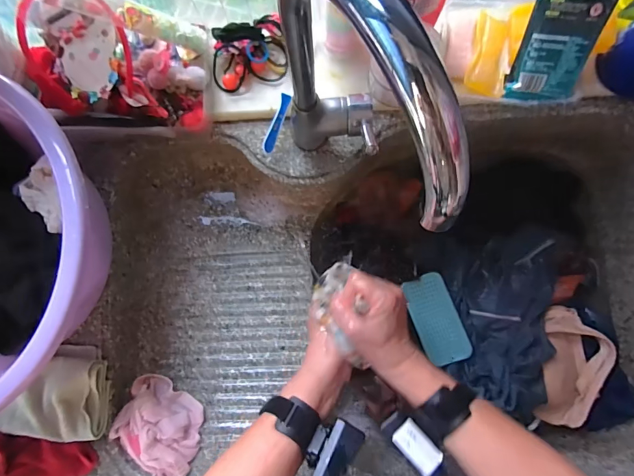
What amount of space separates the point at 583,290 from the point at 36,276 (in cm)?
79.7

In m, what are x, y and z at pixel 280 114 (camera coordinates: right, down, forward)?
(-0.050, -0.165, 0.483)

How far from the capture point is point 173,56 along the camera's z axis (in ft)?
1.540

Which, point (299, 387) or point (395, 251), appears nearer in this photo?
point (299, 387)

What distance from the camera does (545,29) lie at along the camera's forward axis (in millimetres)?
439

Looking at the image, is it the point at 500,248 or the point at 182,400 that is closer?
the point at 182,400

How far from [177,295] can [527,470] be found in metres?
0.479

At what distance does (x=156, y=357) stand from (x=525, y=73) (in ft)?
2.050

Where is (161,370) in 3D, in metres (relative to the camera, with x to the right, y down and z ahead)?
(-0.228, 0.194, 0.518)

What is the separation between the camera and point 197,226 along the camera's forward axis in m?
0.590

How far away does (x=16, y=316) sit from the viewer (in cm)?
38.4

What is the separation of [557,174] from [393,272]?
1.096 ft

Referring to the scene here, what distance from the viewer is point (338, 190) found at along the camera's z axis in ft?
2.043

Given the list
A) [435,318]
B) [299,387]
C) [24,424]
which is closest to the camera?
[299,387]

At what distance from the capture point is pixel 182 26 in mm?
449

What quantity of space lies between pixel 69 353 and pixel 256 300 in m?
0.264

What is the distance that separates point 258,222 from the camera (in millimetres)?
590

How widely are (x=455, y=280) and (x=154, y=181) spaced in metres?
0.524

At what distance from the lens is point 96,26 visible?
1.337ft

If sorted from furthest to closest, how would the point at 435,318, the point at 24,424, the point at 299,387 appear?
the point at 435,318 > the point at 24,424 > the point at 299,387

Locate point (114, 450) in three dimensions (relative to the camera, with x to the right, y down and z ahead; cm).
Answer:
(-27.6, 29.0, 47.9)

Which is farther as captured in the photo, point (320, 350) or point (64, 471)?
point (64, 471)

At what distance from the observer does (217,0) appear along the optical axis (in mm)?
530
